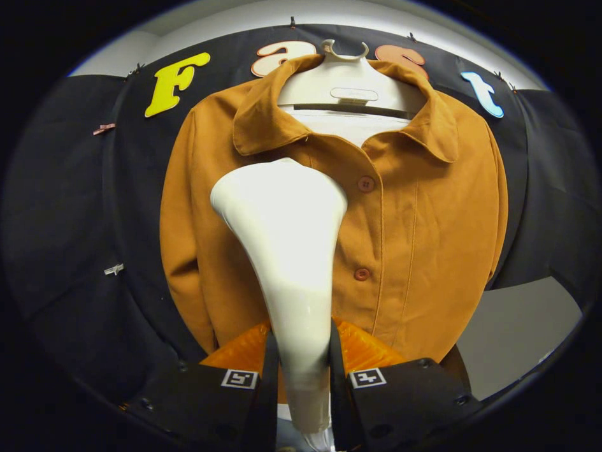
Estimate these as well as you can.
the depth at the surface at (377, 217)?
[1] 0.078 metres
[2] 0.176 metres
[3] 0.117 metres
2
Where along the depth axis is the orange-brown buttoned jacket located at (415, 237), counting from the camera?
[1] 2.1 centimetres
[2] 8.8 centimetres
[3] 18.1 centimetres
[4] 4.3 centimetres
3
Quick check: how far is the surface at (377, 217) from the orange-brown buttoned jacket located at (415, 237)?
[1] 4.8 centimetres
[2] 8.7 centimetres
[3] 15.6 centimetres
1
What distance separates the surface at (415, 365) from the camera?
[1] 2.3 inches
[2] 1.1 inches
1
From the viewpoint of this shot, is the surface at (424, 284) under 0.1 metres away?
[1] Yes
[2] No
2
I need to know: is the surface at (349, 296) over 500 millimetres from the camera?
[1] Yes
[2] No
2
